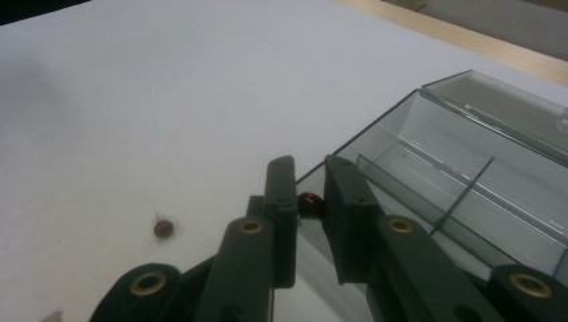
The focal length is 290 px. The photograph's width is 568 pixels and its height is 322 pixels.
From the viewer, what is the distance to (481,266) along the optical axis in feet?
0.523

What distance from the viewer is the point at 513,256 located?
0.539 feet

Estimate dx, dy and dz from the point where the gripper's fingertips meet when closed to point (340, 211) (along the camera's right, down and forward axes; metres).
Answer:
(0.006, 0.007, -0.036)

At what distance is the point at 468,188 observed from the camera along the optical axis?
18.9cm

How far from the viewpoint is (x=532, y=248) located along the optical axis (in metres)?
0.167

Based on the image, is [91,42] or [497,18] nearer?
[91,42]

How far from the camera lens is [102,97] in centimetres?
26.7

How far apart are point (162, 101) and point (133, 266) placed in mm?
150

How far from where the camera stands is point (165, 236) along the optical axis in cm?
17.8

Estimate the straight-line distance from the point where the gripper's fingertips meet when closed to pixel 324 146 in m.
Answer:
0.114

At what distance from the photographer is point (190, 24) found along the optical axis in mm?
354

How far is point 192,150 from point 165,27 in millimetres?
214

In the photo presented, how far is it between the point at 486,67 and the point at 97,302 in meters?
0.370

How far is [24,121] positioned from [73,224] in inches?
5.15

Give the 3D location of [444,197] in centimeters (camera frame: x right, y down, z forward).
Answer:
(10.6, 2.4, 19.1)

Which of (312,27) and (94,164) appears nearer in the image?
(94,164)

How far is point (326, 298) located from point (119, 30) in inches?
14.69

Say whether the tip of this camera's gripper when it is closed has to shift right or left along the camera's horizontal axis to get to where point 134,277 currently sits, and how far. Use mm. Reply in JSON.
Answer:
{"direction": "left", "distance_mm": 38}

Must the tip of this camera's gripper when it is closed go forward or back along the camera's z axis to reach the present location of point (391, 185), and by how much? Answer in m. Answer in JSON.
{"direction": "forward", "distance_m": 0.071}

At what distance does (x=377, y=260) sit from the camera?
0.224 feet

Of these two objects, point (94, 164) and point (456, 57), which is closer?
point (94, 164)

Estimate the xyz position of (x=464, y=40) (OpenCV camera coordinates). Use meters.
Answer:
(0.226, -0.150, 0.361)

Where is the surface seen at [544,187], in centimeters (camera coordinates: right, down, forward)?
(16.1, 1.6, 17.8)

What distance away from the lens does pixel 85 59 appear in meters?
0.308

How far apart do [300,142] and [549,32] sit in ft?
6.695

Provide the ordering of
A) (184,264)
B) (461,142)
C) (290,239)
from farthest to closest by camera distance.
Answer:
(461,142)
(184,264)
(290,239)

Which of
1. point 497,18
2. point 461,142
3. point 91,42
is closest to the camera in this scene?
point 461,142
